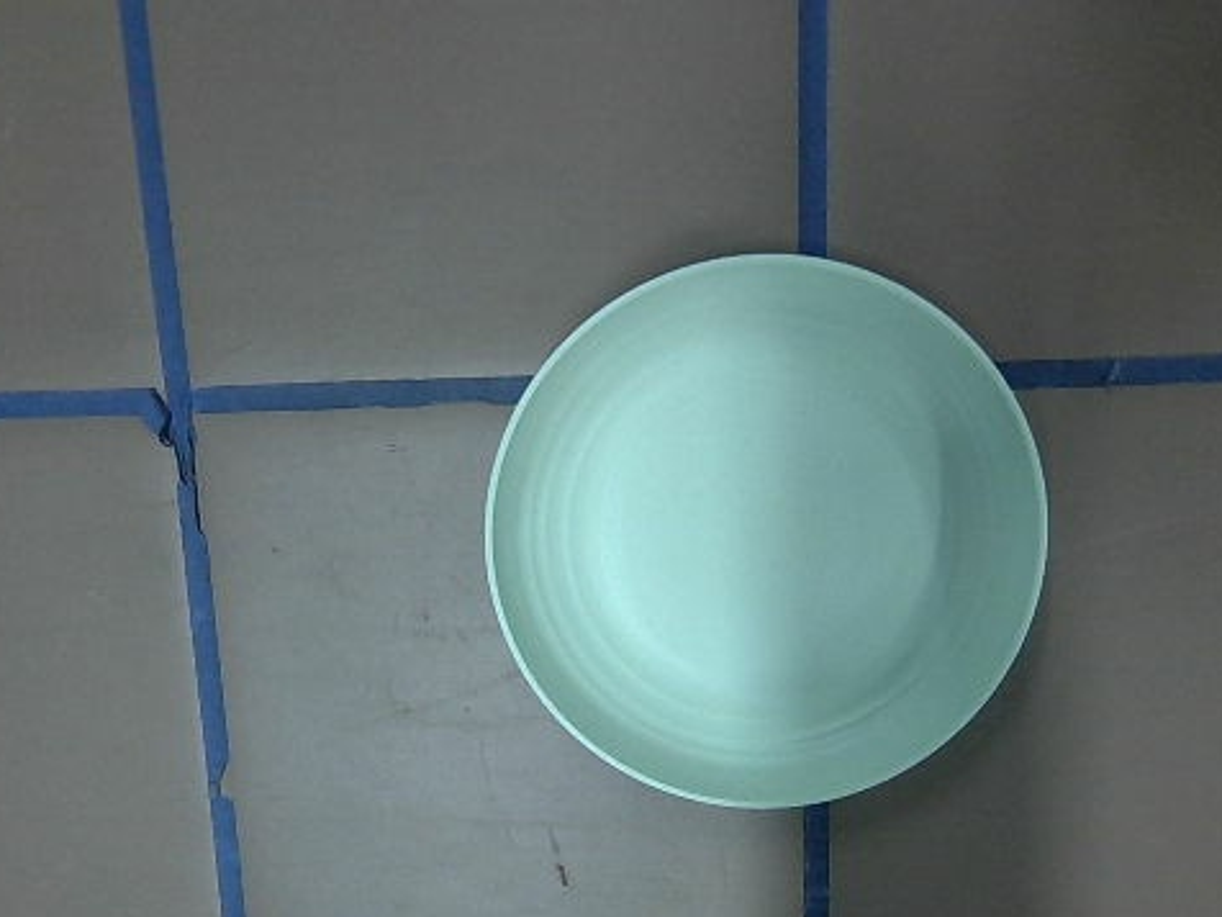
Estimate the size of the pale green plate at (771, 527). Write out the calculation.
Actual span ≈ 20.0 cm
Edges: (513, 658), (1020, 404)
Span in pixels = √((1020 - 513)² + (658 - 404)²) = 567 px
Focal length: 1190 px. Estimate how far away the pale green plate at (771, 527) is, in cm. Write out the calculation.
Distance = focal length × actual span / span in pixels = 1190 × 20.0 / 567 = 42.0 cm
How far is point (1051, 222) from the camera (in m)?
0.42
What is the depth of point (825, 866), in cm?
48.0
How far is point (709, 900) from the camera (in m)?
0.49
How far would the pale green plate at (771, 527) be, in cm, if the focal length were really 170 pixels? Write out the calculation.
Distance = focal length × actual span / span in pixels = 170 × 20.0 / 567 = 6.0 cm
